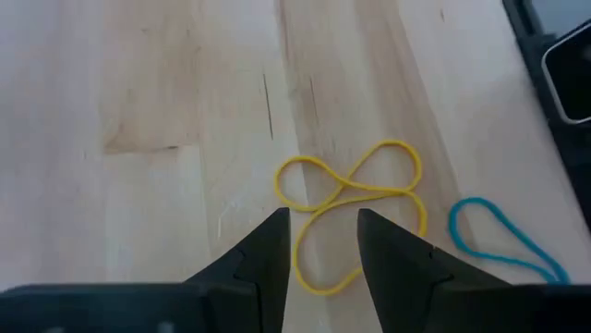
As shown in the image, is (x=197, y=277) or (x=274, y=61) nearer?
(x=197, y=277)

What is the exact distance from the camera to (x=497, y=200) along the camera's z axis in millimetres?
150

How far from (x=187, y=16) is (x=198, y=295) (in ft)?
0.52

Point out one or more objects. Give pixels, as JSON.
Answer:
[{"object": "blue rubber band", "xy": [499, 241]}, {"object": "yellow rubber band", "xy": [355, 208]}]

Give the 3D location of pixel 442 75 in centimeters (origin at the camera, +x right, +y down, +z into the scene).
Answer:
(8.0, -5.2, 16.4)

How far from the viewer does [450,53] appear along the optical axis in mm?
168

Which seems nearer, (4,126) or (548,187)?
(4,126)

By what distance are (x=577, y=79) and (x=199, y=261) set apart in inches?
7.79

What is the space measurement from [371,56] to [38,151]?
16.6 cm

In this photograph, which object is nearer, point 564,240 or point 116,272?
point 116,272

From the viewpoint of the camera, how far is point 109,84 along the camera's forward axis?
5.56 inches

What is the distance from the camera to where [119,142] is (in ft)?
0.44

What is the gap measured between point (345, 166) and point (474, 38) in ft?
0.37

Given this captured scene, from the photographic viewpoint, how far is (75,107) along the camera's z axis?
0.14 metres

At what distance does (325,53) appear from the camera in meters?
0.16

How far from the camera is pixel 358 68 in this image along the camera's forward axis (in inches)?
6.25

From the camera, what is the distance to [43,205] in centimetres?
12.6

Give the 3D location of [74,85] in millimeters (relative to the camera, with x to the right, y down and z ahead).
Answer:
(-105, -39, 139)
